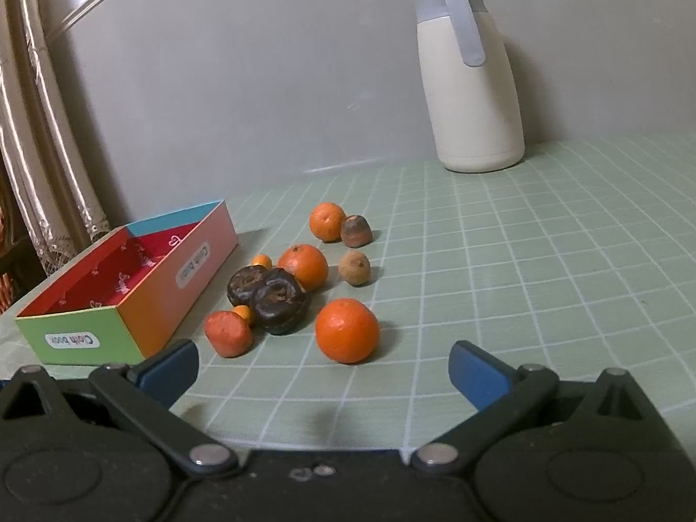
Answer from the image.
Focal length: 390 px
Operator: Is the red-orange fruit's width bigger than 7.2 cm?
A. No B. Yes
Robot: A
Operator: The red-orange fruit and the cream thermos jug: which is further from the camera?
A. the red-orange fruit B. the cream thermos jug
Robot: B
